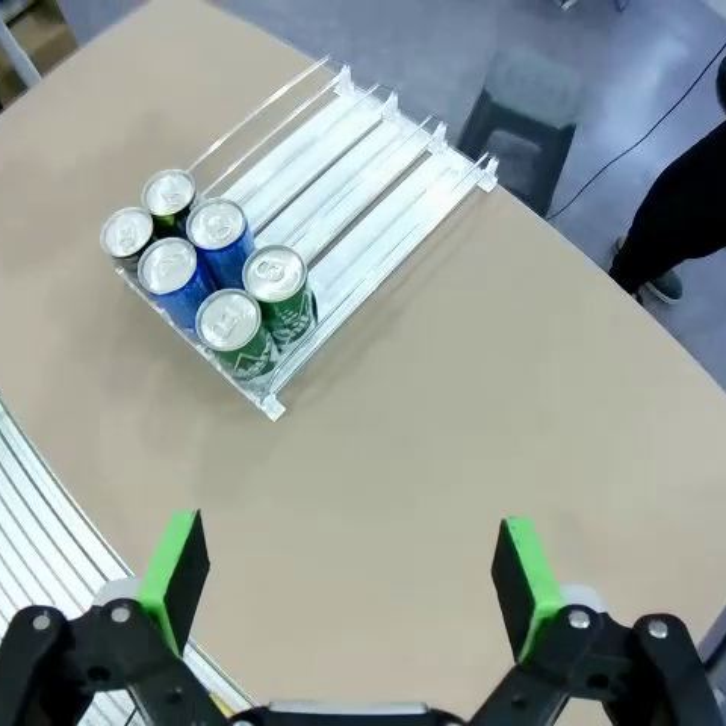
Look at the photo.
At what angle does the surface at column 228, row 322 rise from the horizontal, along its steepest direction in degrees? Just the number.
6
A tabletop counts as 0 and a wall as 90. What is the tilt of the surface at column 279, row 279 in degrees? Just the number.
3
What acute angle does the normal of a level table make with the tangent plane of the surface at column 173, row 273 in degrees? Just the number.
86
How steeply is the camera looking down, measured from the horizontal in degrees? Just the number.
74
